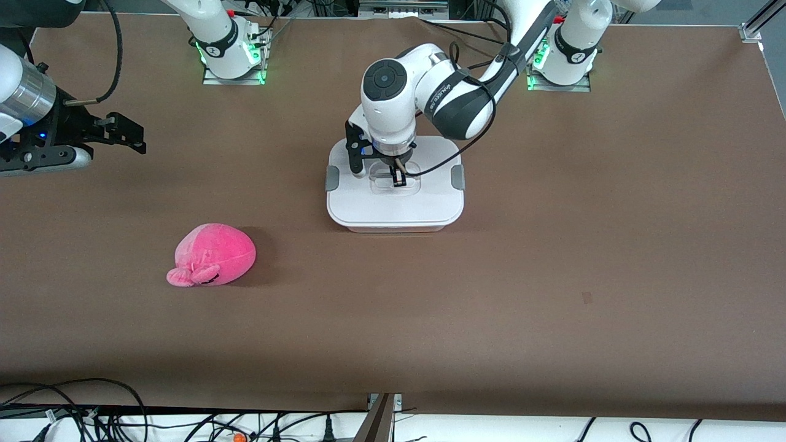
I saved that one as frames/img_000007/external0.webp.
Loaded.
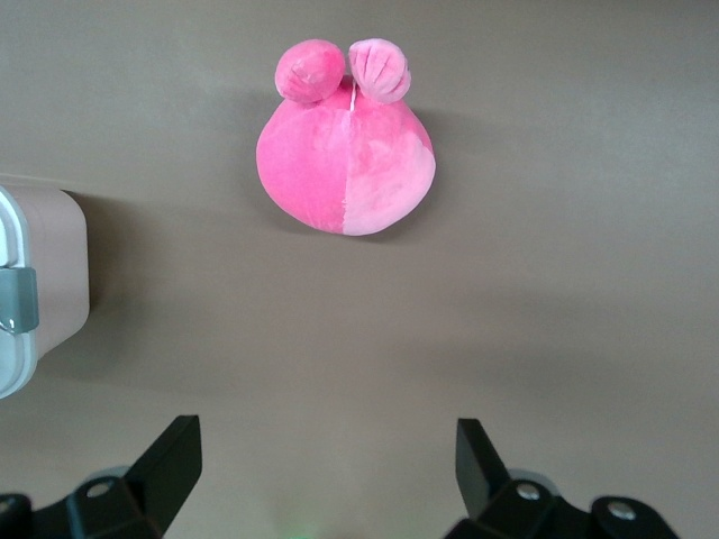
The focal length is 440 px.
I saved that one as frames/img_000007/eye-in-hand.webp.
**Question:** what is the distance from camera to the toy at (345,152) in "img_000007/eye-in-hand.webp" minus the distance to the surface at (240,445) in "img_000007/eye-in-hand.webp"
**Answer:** approx. -9.3 in

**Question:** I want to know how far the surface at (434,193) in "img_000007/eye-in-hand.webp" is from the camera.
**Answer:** approx. 21.1 in

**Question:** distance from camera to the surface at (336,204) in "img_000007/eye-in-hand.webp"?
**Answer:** approx. 16.4 in

